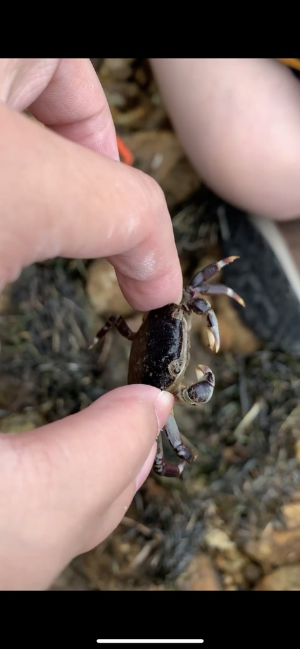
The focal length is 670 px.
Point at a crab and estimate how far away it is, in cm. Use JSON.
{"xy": [173, 355], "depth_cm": 14.9}
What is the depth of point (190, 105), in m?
0.165
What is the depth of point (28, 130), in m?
0.095
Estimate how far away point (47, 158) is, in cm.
9.7
